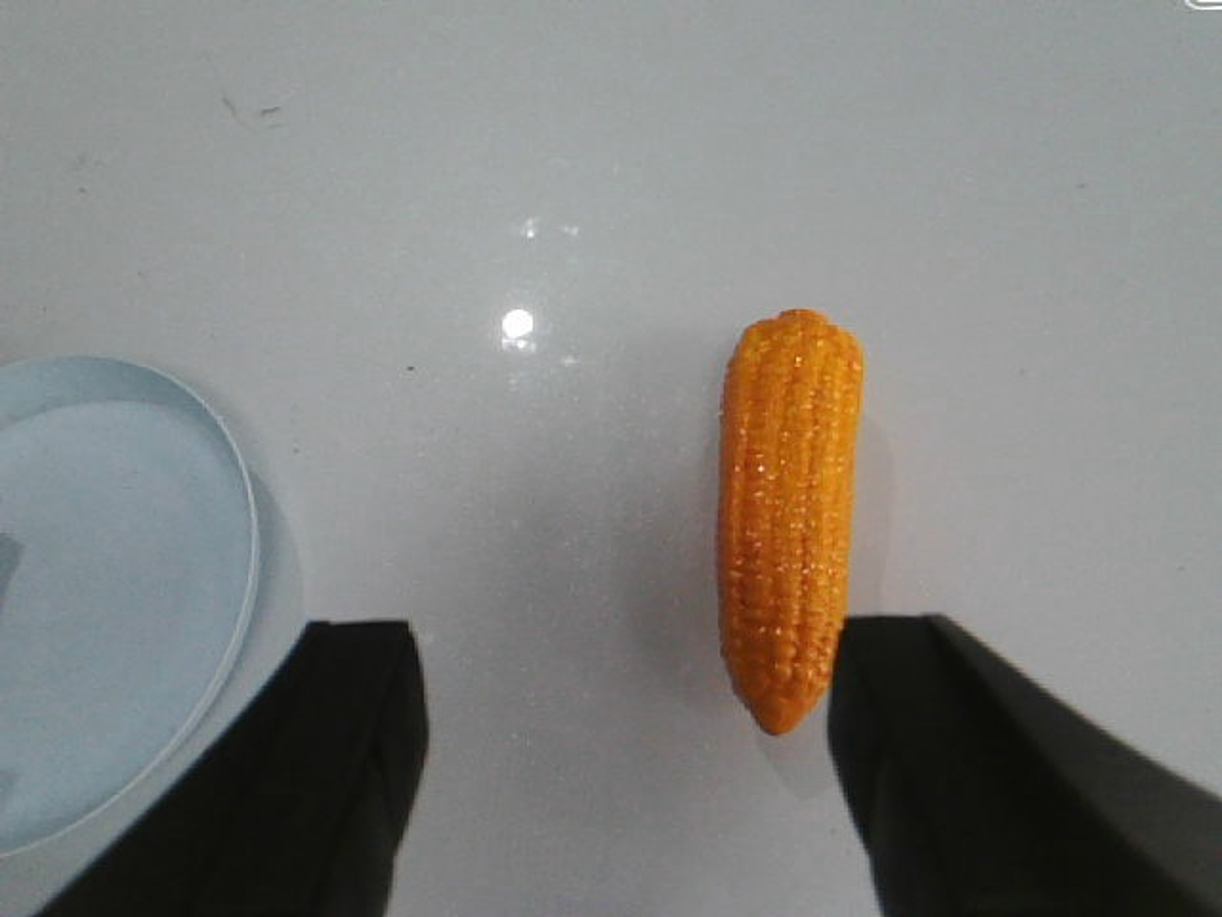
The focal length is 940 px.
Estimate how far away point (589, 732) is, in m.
0.314
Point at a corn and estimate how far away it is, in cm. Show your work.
Position in the image: (791, 402)
Edges: (768, 732), (798, 311)
Apparent span = √((798 − 768)² + (732 − 311)²) = 422 px
True span ≈ 13.6 cm
Depth = focal length × true span ÷ apparent span = 940 × 13.6 ÷ 422 = 30.3 cm
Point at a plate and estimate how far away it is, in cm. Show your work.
Position in the image: (128, 526)
Edges: (129, 363), (129, 786)
Apparent span = 786 − 363 = 423 px
True span ≈ 16.1 cm
Depth = focal length × true span ÷ apparent span = 940 × 16.1 ÷ 423 = 35.8 cm
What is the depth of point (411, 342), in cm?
38.1
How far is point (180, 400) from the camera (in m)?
0.375
